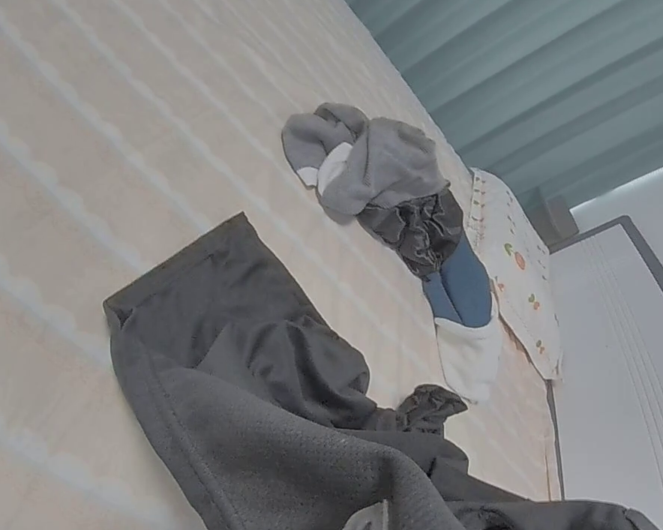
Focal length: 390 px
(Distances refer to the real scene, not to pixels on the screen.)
pixel column 195, row 155 ↔ pixel column 455, row 136 distance	148.3 cm
pixel column 605, row 342 camera distance	89.0 cm
closer one (pixel column 100, row 464, pixel column 661, row 212)	pixel column 100, row 464
camera-to-pixel column 577, row 270 distance	119.8 cm
distance from camera to pixel column 195, row 155	38.3 cm
Euclidean distance pixel column 65, row 182 to pixel column 661, row 212	165.6 cm
